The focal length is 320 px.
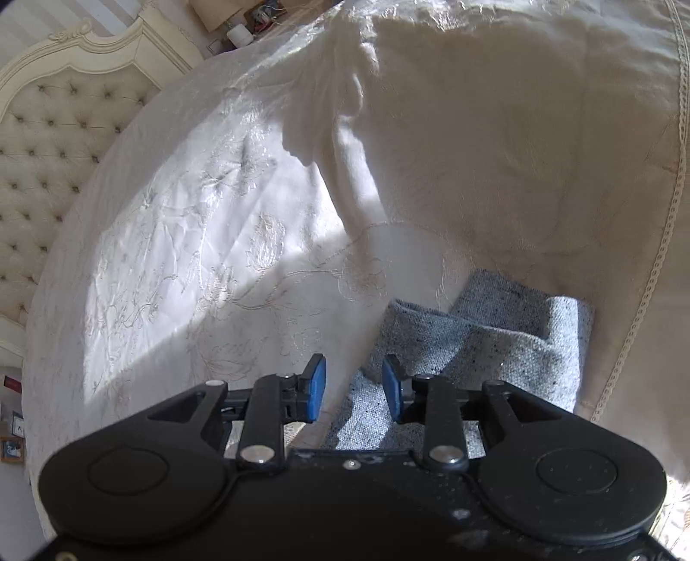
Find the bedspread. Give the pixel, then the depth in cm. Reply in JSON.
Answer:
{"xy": [194, 237], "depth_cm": 39.7}

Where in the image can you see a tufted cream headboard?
(56, 121)

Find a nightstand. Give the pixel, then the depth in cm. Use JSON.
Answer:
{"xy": [255, 21], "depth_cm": 125.5}

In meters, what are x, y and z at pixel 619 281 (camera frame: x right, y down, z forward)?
(0.151, -0.002, 0.137)

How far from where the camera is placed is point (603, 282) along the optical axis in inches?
5.73

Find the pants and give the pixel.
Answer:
(495,340)

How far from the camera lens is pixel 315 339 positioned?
24.5cm

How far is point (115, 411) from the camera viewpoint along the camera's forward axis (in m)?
0.339

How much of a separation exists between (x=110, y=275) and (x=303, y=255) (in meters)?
0.606

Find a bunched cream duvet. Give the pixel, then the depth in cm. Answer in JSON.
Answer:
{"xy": [517, 151], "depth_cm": 18.1}

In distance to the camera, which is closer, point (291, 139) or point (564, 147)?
point (564, 147)

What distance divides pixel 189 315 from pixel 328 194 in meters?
0.203

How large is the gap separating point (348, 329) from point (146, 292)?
0.364 m

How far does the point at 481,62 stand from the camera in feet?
0.576

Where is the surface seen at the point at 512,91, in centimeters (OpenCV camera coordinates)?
(10.7, -13.0, 16.7)

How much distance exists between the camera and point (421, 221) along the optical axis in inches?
9.35

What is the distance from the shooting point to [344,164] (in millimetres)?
275

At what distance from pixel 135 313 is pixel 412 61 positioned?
19.24 inches

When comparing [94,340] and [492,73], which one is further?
[94,340]

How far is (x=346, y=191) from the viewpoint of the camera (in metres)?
0.276

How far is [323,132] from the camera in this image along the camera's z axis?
0.308 metres

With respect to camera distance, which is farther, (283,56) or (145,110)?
(145,110)
